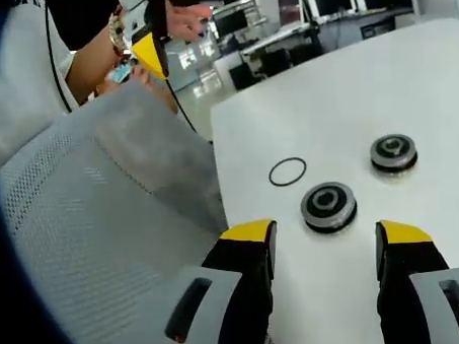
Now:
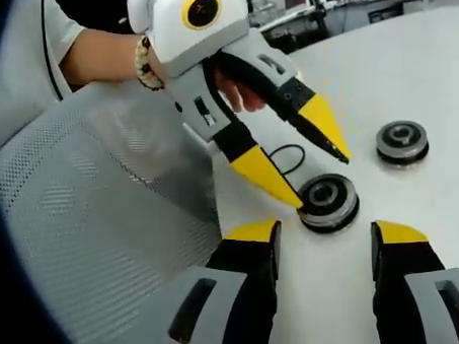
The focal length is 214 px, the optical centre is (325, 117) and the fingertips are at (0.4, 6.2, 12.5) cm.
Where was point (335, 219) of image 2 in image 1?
[336, 220]
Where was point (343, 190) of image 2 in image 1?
[343, 195]
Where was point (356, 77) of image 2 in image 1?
[350, 93]
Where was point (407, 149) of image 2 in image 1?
[398, 159]
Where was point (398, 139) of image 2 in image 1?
[390, 150]
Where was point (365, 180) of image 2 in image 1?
[361, 187]
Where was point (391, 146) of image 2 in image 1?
[384, 157]
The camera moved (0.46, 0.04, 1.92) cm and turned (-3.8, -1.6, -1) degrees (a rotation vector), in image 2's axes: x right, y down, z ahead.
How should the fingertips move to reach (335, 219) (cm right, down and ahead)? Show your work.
In image 1: (336, 220)
Lens distortion: too large to triangulate
Depth ≈ 11.9 cm
Right of the camera ≈ 0.6 cm
Down from the camera ≈ 6.1 cm
From the fingertips = (right, down, depth) - fingertips = (0.6, 6.1, 11.9) - (0.4, 6.2, 12.5) = (0.2, -0.1, -0.6) cm
Between the fingers? yes
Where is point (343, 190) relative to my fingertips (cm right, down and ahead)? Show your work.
In image 1: (343, 195)
Lens distortion: too large to triangulate
Depth ≈ 13.2 cm
Right of the camera ≈ 1.2 cm
Down from the camera ≈ 4.7 cm
From the fingertips = (right, down, depth) - fingertips = (1.2, 4.7, 13.2) - (0.4, 6.2, 12.5) = (0.8, -1.5, 0.7) cm
Between the fingers? maybe
